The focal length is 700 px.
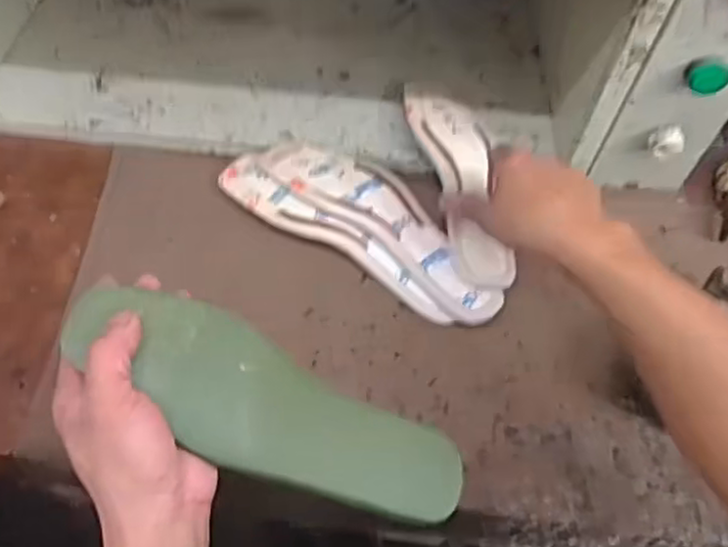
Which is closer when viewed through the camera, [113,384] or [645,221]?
[113,384]

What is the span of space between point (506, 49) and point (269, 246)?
346mm

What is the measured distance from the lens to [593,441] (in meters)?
0.521

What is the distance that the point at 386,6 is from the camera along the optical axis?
0.754m

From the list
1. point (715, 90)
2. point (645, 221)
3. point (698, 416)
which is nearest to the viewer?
point (698, 416)

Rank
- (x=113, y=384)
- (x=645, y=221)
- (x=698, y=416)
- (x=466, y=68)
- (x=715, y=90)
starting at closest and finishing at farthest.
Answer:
(x=113, y=384)
(x=698, y=416)
(x=715, y=90)
(x=645, y=221)
(x=466, y=68)

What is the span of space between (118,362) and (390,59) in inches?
18.72

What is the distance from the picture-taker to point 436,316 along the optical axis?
1.821ft

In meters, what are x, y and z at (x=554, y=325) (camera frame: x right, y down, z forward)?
(0.146, 0.039, 0.568)

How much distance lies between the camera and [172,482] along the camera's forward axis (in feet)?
1.127

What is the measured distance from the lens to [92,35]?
697mm

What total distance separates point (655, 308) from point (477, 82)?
1.168 ft

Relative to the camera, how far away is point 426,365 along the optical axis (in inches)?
21.26

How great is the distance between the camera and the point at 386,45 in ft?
2.370

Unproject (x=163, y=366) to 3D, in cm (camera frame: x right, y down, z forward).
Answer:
(-10.8, 4.9, 36.9)

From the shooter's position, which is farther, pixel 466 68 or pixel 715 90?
pixel 466 68

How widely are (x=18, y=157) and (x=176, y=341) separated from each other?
1.132 feet

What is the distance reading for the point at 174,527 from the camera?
1.120 ft

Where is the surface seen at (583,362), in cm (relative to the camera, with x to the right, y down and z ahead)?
(16.3, 6.6, 55.2)

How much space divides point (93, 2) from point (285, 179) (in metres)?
0.341

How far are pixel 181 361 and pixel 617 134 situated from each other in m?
0.413

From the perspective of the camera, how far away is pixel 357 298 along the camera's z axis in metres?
0.568
